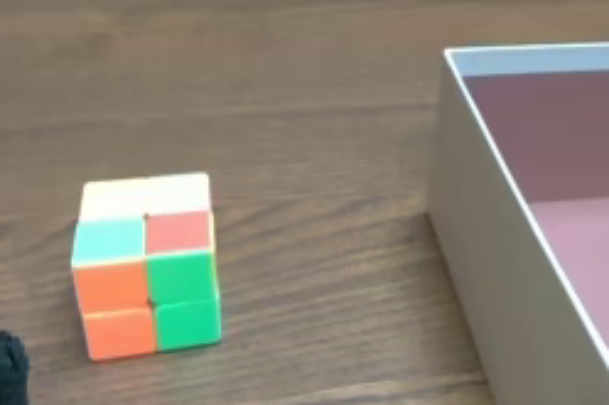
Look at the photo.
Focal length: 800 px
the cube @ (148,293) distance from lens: 293 mm
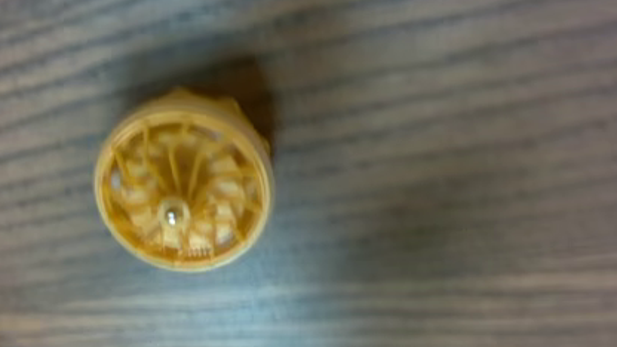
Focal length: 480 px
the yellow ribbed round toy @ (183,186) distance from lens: 128 mm
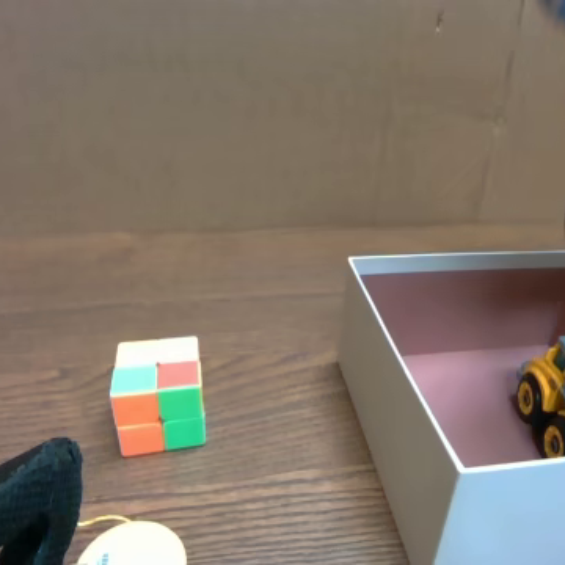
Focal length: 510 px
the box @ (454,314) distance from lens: 403 mm
